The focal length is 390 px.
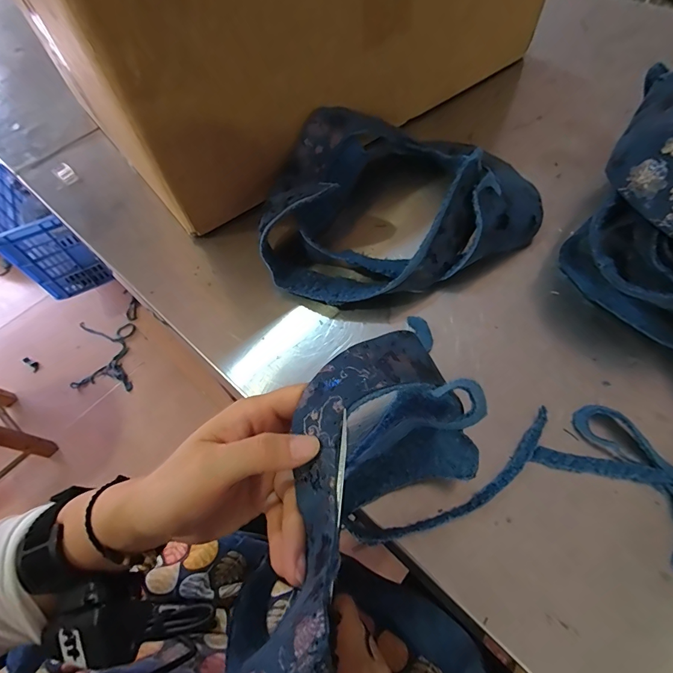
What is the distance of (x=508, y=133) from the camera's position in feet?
1.476

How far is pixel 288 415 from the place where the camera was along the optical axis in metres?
0.216

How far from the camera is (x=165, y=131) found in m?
0.299

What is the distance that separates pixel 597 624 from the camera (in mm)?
210

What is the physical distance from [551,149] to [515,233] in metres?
0.175

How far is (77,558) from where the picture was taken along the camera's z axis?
22.0 centimetres

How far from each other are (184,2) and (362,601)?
56.7cm

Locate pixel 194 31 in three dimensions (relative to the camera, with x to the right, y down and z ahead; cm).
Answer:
(-9.6, -20.5, 25.9)

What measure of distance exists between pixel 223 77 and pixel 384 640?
0.557 meters

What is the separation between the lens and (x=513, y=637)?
0.214 m

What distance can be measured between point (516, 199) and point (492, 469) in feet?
0.760

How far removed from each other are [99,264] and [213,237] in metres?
1.022

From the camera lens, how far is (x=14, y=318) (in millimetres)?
1416

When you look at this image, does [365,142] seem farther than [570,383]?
Yes

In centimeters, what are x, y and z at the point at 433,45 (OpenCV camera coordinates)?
(10.0, -29.8, 39.5)

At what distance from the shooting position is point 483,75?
494 mm

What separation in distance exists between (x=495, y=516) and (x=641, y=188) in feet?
0.820

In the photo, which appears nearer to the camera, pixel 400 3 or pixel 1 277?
pixel 400 3

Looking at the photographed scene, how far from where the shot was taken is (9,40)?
2.203ft

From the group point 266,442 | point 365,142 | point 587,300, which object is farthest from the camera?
point 365,142

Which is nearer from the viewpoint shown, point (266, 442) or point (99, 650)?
point (266, 442)

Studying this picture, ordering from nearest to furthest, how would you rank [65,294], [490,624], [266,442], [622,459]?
[266,442] → [490,624] → [622,459] → [65,294]

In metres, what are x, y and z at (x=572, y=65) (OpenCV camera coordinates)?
(0.316, -0.363, 0.516)
